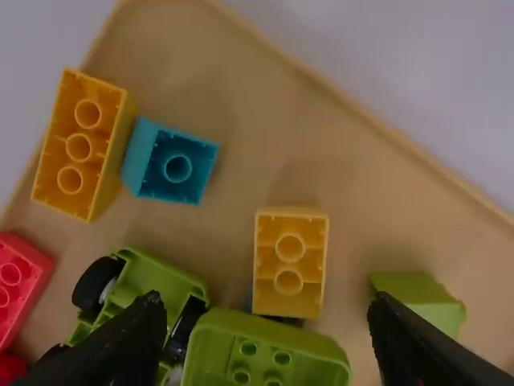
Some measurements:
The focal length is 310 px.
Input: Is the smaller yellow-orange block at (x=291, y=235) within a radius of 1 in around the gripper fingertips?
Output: no
